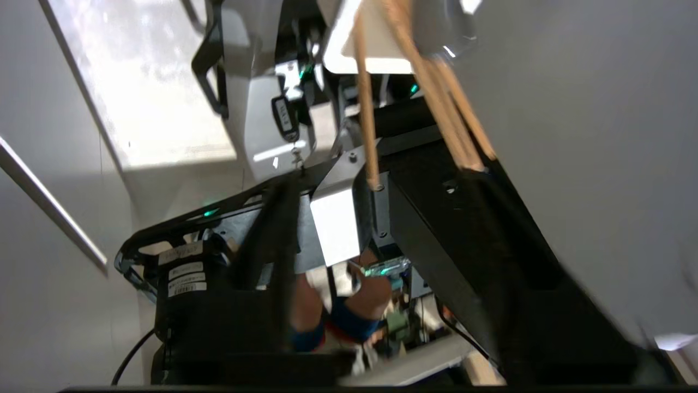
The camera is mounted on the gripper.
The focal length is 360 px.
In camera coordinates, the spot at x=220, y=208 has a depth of 407 mm.
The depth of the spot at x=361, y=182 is 420 mm.
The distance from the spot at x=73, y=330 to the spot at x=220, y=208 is 293 mm.
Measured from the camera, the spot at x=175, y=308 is 363 mm away.
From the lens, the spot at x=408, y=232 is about 413 mm away.
